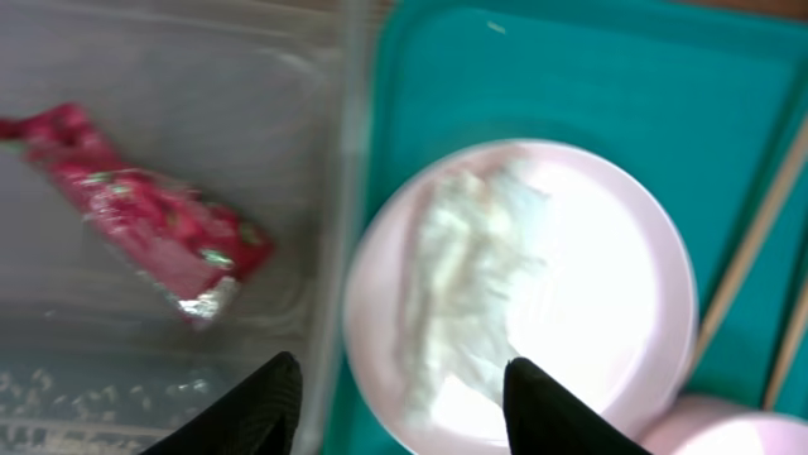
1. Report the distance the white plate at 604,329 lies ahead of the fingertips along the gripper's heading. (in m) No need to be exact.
0.12 meters.
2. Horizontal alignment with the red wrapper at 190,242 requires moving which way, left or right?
Left.
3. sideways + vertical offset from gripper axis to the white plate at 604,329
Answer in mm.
Right by 117 millimeters; down by 85 millimeters.
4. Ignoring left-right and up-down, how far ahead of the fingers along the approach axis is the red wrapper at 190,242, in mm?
102 millimeters.
